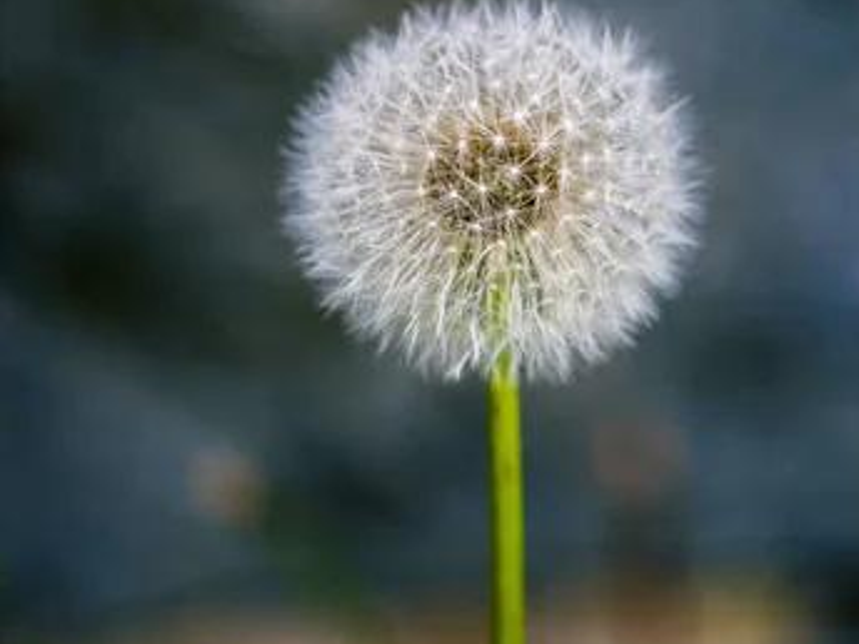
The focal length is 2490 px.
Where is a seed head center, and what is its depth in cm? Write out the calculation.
Pixel: (490, 175)
Endpoints: (425, 163), (558, 188)
Span in the image = sqrt((558 - 425)^2 + (188 - 163)^2) = 135 px
Physical span ≈ 1.5 cm
Depth = focal length * physical span / span in the image = 2490 * 1.5 / 135 = 27.7 cm
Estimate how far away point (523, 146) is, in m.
0.279
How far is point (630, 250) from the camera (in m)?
0.284
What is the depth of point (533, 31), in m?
0.289
